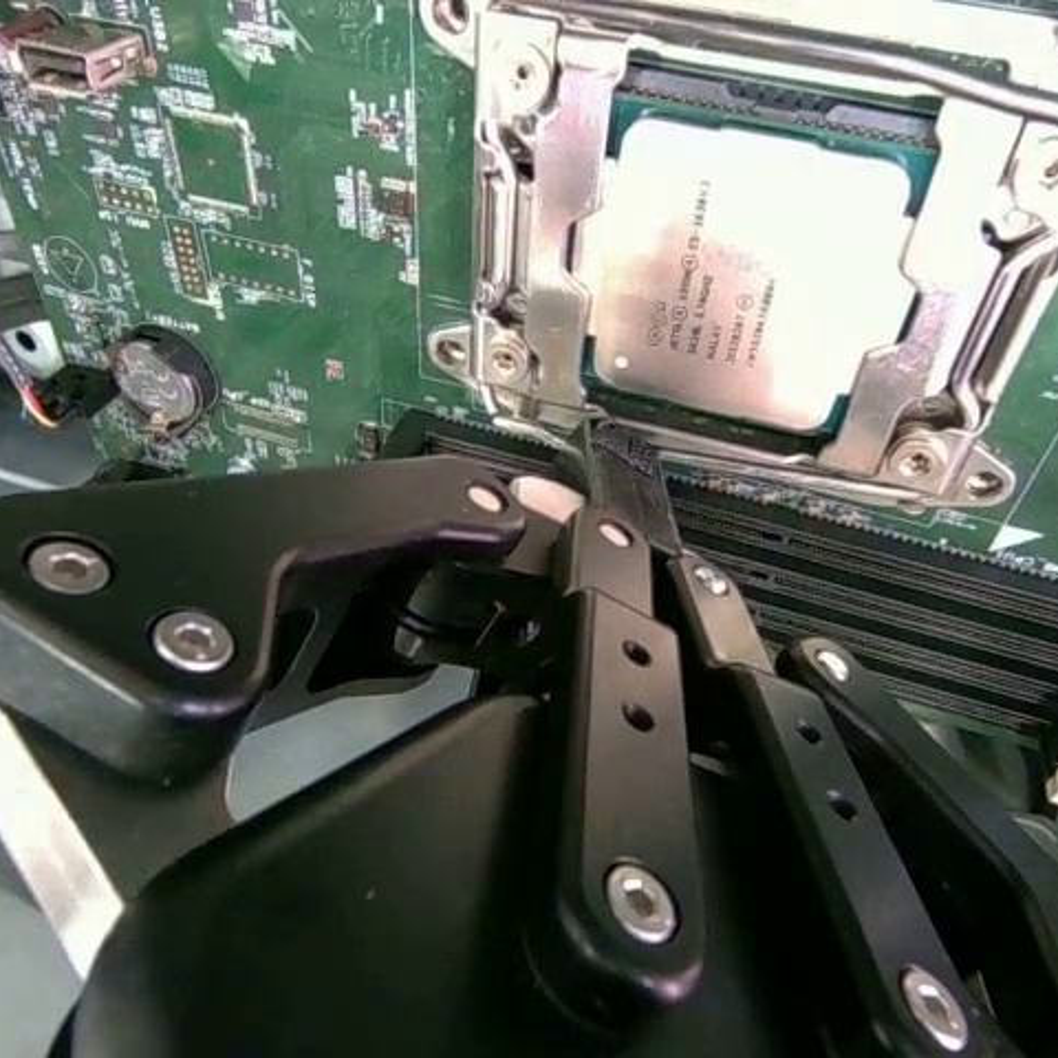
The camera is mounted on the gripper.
open gripper how much for the cpu in inches?
1.8
Using depth, how far is the cover at (975,265) from the cpu at (754,274) in inches?
1.1
